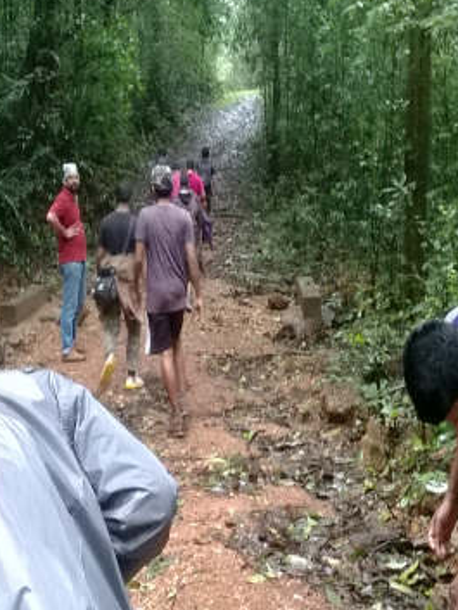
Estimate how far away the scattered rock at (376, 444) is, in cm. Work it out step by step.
Opposite edges: (374, 417), (374, 472)
True size ≈ 40.7 cm
Apparent size = 472 - 417 = 55 px
Focal length ≈ 820 px
Distance from the camera = focal length · true size / apparent size = 820 · 40.7 / 55 = 606.8 cm
